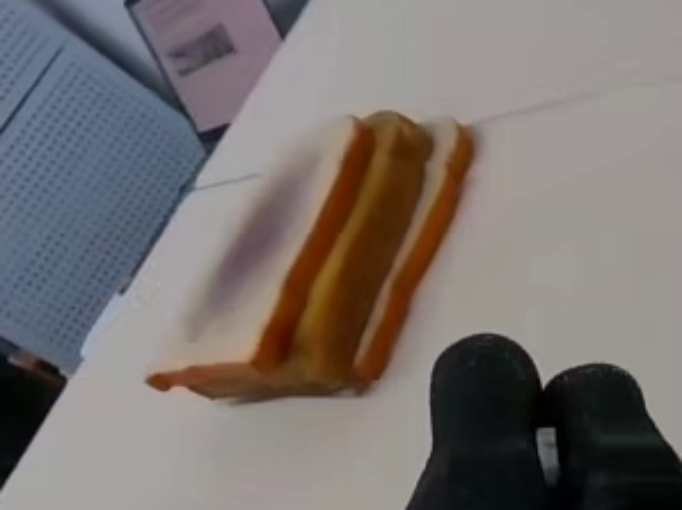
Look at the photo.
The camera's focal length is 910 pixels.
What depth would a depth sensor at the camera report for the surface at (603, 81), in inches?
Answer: The surface at (603, 81) sits about 14.1 inches away.
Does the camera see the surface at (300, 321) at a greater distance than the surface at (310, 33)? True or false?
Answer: False.
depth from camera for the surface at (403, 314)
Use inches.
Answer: The surface at (403, 314) sits about 14.6 inches away.
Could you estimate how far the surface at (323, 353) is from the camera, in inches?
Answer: Depth: 13.8 inches.
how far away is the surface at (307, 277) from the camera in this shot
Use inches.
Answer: It's roughly 14.7 inches from the lens.
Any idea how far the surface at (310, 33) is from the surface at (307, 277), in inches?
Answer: Close to 15.8 inches.
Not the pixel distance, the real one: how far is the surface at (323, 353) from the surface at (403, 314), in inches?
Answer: Roughly 1.6 inches.
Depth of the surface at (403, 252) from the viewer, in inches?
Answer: It's about 14.9 inches away.
